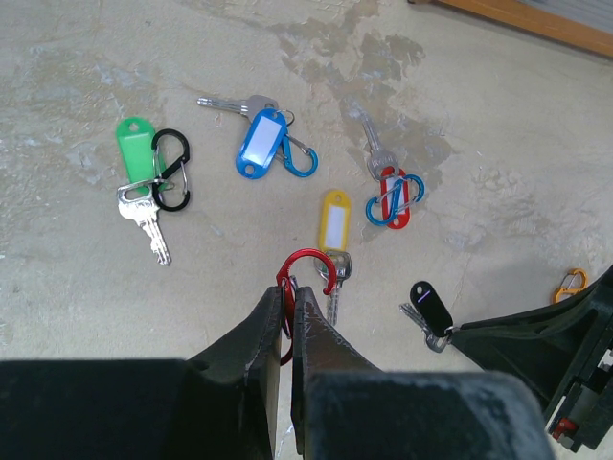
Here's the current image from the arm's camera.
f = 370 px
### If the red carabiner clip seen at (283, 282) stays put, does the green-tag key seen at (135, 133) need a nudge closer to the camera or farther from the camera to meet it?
closer

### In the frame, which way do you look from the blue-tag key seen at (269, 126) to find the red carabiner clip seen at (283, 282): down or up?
down

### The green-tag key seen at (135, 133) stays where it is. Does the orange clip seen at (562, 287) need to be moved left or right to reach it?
left

